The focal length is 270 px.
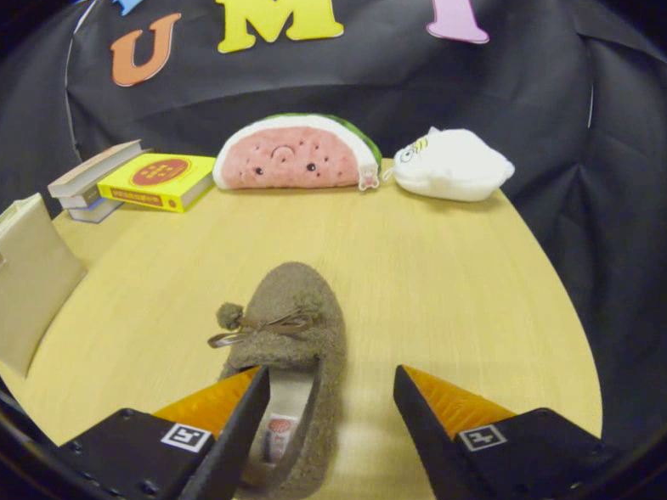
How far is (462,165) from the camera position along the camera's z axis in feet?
1.173

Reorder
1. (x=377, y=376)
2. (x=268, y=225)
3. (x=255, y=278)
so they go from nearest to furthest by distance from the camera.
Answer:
(x=377, y=376)
(x=255, y=278)
(x=268, y=225)

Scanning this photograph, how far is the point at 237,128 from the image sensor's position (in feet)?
2.253

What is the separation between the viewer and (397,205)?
0.411 m

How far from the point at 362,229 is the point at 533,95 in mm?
685

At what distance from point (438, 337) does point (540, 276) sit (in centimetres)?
16.2

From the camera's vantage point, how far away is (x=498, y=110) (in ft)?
1.767

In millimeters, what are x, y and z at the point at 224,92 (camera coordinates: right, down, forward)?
(-316, -518, 610)

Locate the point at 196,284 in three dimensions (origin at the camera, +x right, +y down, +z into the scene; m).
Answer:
(-0.166, 0.048, 0.301)

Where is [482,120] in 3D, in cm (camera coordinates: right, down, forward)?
(39.4, -40.1, 57.2)

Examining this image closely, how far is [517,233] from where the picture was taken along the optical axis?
31.9cm

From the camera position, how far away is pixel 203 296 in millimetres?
283

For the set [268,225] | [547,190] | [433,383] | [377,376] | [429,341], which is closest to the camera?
[433,383]

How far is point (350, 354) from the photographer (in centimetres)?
21.0

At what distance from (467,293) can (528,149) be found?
663 mm

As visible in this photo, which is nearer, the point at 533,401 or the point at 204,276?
the point at 533,401

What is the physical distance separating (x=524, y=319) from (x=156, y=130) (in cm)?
106.7

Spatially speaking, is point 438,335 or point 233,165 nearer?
point 438,335

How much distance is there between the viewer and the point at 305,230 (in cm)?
37.6

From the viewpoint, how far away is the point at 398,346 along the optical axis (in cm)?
21.0

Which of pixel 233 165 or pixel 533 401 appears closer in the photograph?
pixel 533 401

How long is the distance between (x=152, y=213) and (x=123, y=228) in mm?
77

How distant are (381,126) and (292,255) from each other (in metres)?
0.525
